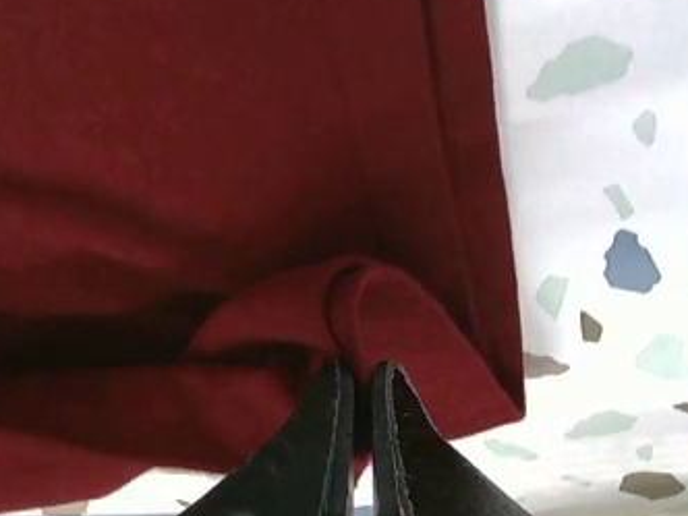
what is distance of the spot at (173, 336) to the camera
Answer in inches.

It's 8.7 inches away.

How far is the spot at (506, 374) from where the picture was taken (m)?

Close to 0.220 meters.

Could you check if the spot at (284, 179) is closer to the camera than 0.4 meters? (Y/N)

Y

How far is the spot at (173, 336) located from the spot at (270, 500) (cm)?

roughly 14.3 centimeters

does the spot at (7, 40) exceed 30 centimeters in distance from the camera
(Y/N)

N

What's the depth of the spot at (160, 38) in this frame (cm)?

16.2 centimeters.

